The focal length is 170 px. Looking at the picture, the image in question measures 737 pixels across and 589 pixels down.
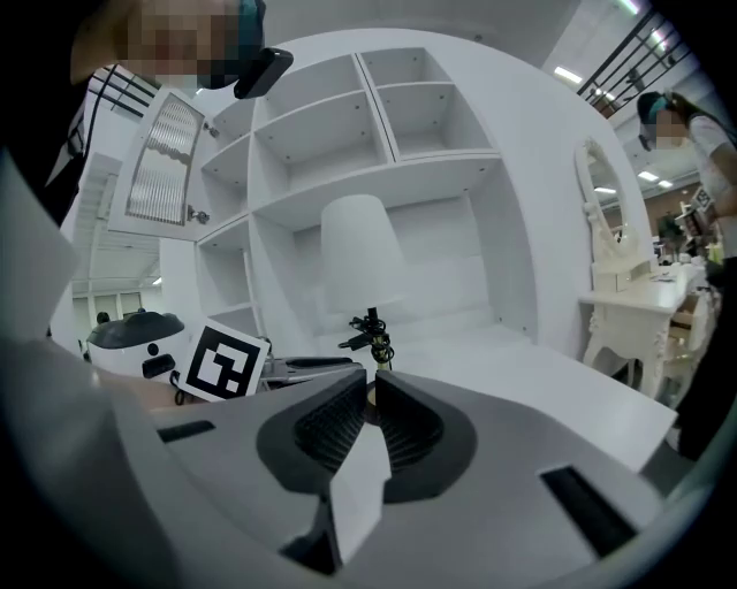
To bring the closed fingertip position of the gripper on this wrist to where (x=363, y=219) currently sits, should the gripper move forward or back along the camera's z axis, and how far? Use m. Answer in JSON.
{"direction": "forward", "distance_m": 0.119}

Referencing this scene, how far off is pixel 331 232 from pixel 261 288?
0.261 meters

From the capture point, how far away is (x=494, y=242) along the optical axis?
453 mm

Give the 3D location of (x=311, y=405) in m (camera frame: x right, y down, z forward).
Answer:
(-0.025, 0.049, 0.064)

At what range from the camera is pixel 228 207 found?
54.9cm

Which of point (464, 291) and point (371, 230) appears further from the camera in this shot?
point (464, 291)

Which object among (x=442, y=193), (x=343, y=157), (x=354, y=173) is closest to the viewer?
(x=354, y=173)

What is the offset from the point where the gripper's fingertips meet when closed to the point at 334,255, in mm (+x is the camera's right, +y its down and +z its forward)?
(-43, -100, 127)

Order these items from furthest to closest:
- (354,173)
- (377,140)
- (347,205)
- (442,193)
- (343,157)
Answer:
(343,157), (442,193), (377,140), (354,173), (347,205)

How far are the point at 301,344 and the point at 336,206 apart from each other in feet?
1.399

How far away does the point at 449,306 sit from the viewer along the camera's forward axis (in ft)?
1.837

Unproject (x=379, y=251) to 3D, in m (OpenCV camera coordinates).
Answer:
(0.011, -0.050, 0.225)

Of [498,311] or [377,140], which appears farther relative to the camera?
[498,311]

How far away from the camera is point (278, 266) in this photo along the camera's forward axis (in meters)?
0.458

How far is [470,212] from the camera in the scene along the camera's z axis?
0.525 m

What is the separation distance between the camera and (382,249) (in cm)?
22.6

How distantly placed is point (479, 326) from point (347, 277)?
529mm

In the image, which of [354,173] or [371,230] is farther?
[354,173]

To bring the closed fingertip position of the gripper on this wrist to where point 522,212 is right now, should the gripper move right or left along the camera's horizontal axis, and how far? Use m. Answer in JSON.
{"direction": "right", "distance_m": 0.360}

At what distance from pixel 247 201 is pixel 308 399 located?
849mm

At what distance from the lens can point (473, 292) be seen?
54.6 cm

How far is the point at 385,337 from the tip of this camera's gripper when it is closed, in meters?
0.174

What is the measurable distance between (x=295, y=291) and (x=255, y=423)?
20.69 inches

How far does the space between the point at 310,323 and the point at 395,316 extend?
298 mm

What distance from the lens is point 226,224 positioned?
376 millimetres

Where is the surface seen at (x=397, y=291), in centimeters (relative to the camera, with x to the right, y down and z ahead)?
(3.5, 0.2, 22.4)

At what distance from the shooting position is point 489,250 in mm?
486
